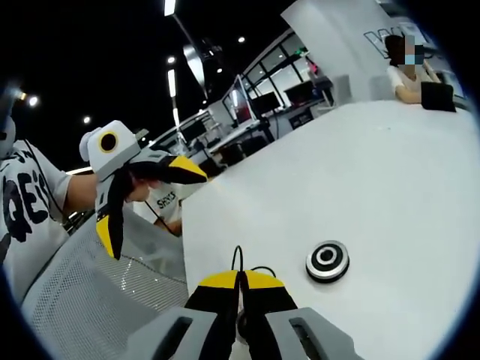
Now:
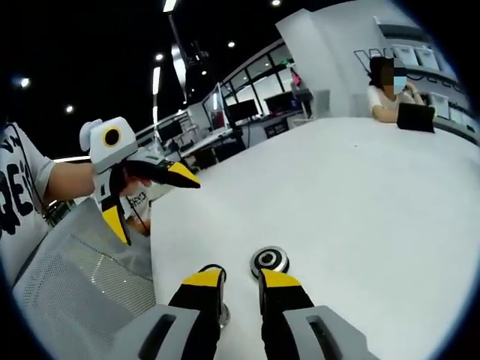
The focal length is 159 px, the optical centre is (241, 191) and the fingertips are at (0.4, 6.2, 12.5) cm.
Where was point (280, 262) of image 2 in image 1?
[341, 260]
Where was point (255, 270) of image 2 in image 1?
[312, 268]
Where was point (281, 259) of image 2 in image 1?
[342, 256]
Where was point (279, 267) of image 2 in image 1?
[340, 266]
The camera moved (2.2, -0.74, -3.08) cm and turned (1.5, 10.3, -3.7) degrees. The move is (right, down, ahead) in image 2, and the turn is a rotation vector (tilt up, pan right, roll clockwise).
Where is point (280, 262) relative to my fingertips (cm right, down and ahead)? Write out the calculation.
Same point in image 1: (341, 260)
Lens distortion: too large to triangulate
Estimated depth ≈ 15.2 cm
Right of the camera ≈ 4.1 cm
Down from the camera ≈ 7.5 cm
Offset = (right, down, depth) − fingertips = (4.1, 7.5, 15.2) − (0.4, 6.2, 12.5) = (3.7, 1.3, 2.7) cm
Between the fingers? no
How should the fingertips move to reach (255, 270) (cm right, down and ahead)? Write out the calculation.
Same point in image 1: (312, 268)
Lens distortion: too large to triangulate
Estimated depth ≈ 15.6 cm
Right of the camera ≈ 1.5 cm
Down from the camera ≈ 8.5 cm
Offset = (right, down, depth) − fingertips = (1.5, 8.5, 15.6) − (0.4, 6.2, 12.5) = (1.1, 2.3, 3.1) cm
Between the fingers? no
